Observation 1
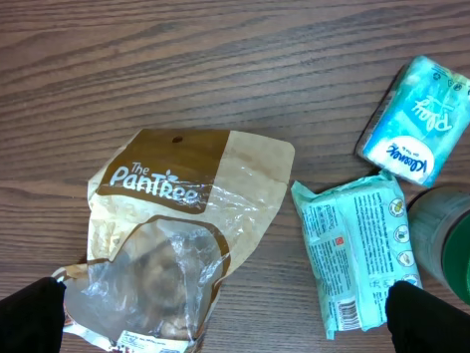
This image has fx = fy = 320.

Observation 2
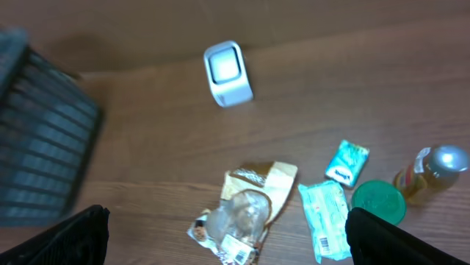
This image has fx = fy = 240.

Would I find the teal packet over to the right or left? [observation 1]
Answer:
right
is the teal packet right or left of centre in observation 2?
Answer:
right
